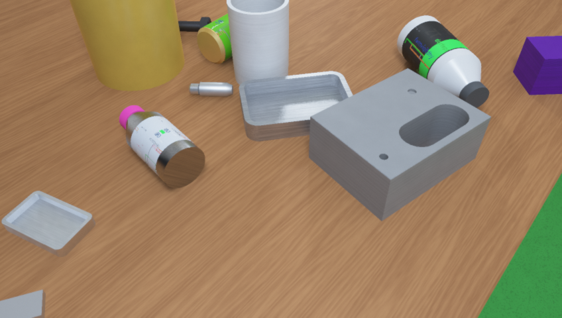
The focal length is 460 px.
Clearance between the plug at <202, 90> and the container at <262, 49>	17 millimeters
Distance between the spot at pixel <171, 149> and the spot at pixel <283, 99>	178 millimeters
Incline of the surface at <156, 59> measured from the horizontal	89°
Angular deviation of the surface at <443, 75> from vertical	20°
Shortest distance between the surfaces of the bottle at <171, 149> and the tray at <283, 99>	67 millimeters
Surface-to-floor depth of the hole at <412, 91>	3 millimeters
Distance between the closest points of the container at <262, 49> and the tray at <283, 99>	6 millimeters
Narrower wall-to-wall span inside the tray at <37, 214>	38 millimeters
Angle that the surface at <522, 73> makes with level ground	90°
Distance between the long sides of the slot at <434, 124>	37 millimeters
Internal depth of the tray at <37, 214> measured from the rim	8 millimeters
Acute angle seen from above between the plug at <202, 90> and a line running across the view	3°
